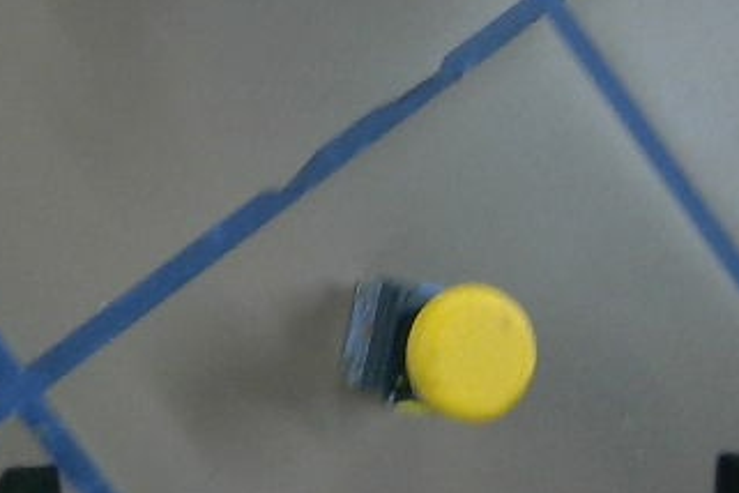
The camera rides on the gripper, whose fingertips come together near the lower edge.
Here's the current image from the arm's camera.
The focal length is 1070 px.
Prompt: Looking at this photo, what's the depth of the yellow button, in cm?
Response: 29.5

Prompt: Left of the end effector or right of it, where's the yellow button?
Response: right

